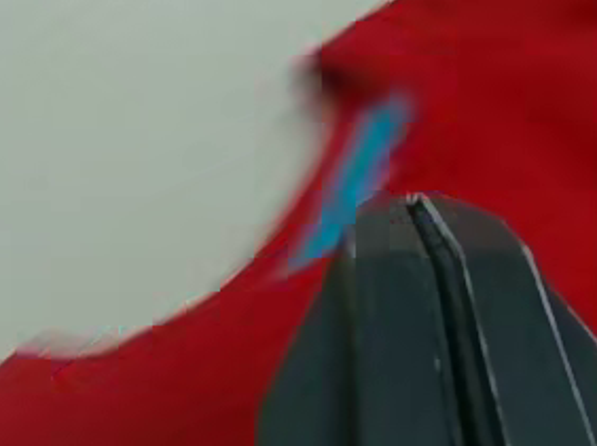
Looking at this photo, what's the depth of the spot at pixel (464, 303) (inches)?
Approx. 2.8 in
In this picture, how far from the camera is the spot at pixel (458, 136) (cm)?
Approx. 18.2 cm
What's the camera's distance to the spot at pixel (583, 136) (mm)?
Approx. 173 mm
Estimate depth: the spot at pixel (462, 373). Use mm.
Approx. 65 mm
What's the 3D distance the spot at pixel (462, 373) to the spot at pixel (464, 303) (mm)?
Approx. 7 mm
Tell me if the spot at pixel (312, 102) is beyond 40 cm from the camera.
No
